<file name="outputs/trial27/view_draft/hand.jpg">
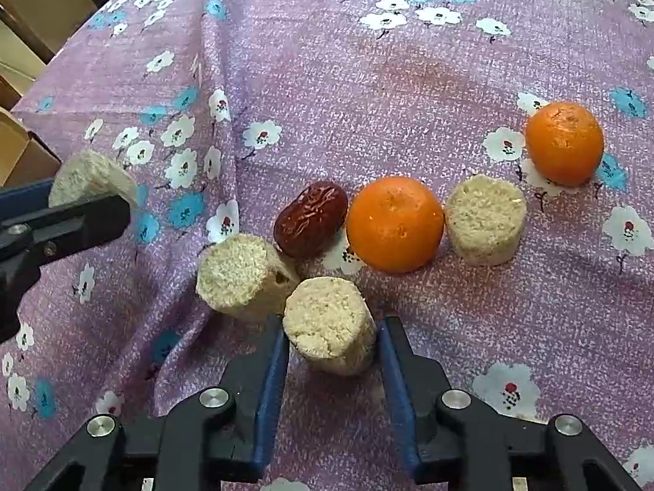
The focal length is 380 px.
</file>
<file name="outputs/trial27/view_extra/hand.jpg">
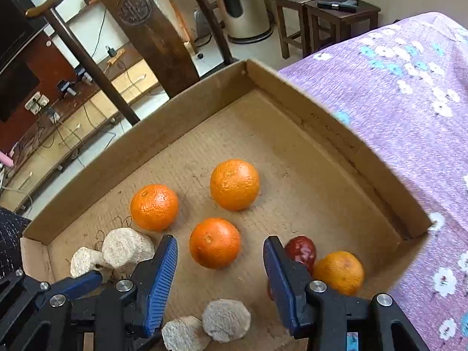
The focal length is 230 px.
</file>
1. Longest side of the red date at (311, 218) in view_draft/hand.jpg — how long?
1.3 inches.
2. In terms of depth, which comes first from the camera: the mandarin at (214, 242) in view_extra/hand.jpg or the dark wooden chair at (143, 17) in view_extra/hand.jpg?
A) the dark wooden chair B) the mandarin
B)
